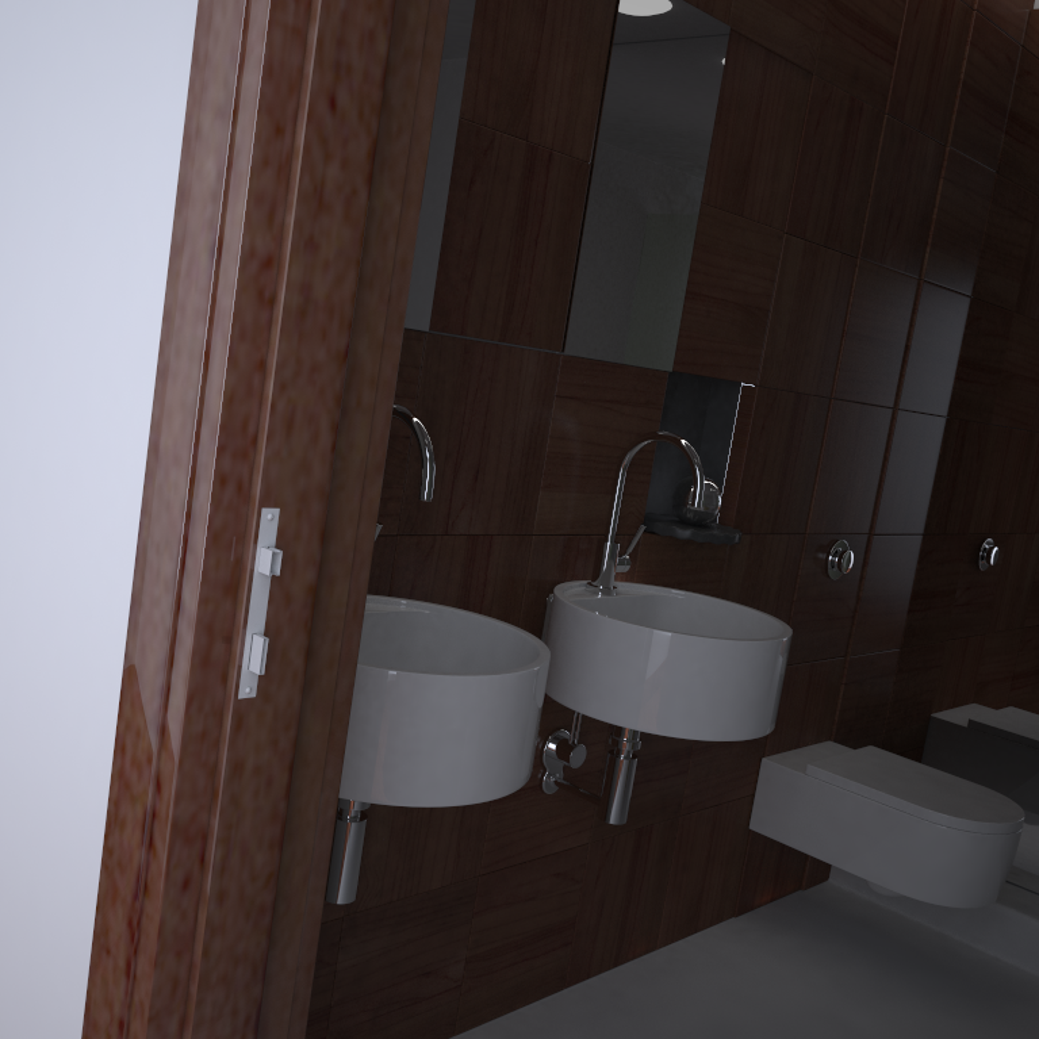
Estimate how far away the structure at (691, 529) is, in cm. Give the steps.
Edges: (643, 521), (740, 538)
True span ≈ 19.9 cm
Span in pixels = √((740 − 643)² + (538 − 521)²) = 98 px
Focal length ≈ 1200 px
Distance from the camera = focal length × true span ÷ span in pixels = 1200 × 19.9 ÷ 98 = 243.7 cm
